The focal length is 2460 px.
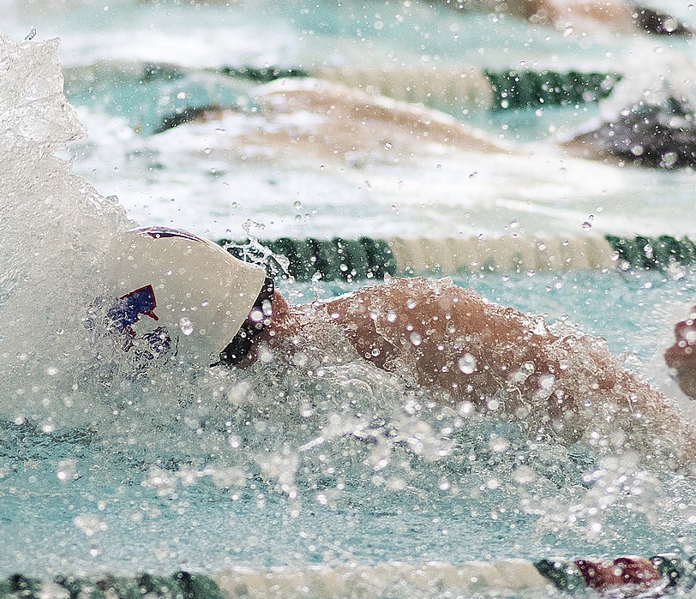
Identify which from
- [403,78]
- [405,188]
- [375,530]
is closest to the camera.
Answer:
[375,530]

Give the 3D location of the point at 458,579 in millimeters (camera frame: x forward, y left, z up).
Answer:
(2654, -119, -302)

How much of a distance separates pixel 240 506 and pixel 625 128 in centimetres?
327

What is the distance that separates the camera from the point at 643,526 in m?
2.94

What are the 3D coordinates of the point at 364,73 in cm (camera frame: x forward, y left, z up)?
(704, -5, 65)

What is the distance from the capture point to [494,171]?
578 centimetres

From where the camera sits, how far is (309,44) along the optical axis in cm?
804

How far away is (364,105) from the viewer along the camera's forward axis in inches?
238

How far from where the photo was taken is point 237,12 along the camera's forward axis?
8789 mm

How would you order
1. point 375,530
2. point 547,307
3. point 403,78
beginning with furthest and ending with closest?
point 403,78, point 547,307, point 375,530

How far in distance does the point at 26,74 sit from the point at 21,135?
124 millimetres

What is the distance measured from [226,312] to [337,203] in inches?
90.2

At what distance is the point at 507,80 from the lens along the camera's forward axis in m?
7.19

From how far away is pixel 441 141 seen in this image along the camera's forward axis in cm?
595

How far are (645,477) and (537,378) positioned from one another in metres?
0.21

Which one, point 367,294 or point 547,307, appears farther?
point 547,307

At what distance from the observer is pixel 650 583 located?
2.67 meters

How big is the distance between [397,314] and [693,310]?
43 cm

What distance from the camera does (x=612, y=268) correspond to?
4.82 metres

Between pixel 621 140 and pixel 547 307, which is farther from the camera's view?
pixel 621 140

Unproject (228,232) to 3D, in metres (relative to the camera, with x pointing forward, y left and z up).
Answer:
(4.87, 0.24, 0.13)

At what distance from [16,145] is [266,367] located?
48 cm
